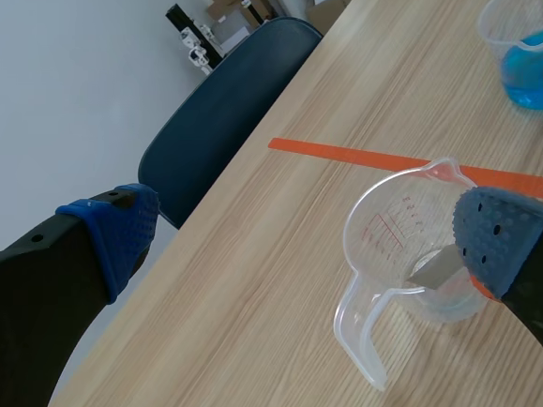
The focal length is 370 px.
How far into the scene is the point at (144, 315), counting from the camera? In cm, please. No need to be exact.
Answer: 49 cm
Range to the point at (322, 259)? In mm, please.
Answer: 374 mm
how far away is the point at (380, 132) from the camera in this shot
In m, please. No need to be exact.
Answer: 0.43 m
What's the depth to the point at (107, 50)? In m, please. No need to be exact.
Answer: 1.38 m
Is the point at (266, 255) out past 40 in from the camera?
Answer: No
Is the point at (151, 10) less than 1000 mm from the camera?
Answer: No
